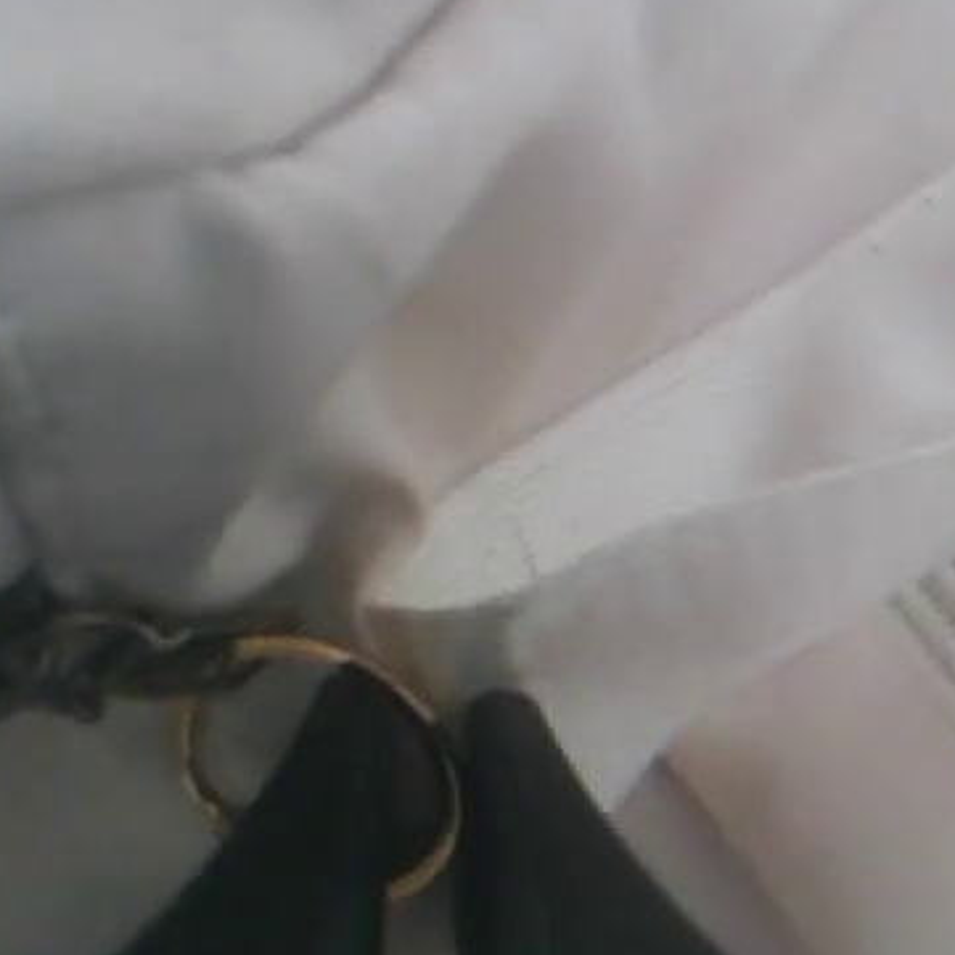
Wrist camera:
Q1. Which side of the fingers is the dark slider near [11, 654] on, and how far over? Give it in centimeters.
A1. Maybe 3.9 cm to the left.

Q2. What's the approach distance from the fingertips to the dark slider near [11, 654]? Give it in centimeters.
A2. 0.8 cm along the approach axis.

